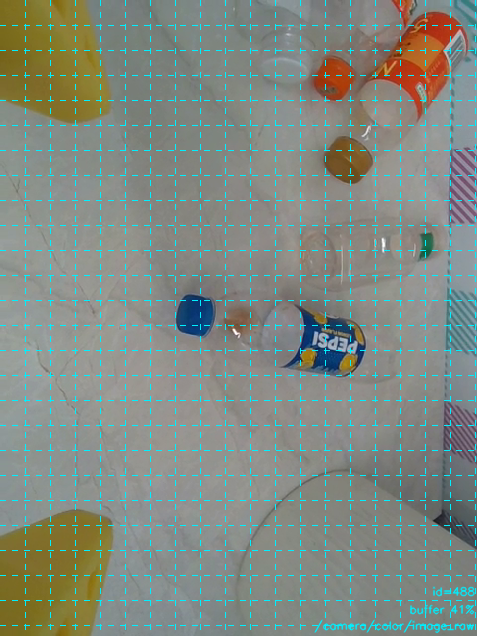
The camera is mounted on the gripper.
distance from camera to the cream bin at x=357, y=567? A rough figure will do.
34 cm
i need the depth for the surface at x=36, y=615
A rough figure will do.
6 cm
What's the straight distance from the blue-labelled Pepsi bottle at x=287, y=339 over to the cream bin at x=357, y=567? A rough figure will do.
21 cm
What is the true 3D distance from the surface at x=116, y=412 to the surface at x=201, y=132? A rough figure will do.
23 cm
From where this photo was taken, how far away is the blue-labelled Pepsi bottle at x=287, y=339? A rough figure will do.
32 cm
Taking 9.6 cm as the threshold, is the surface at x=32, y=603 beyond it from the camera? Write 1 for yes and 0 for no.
0
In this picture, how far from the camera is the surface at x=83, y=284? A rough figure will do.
28 cm
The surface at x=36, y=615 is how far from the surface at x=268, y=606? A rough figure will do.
38 cm
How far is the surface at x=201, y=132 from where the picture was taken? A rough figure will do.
30 cm
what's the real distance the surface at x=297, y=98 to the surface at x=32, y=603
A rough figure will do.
37 cm
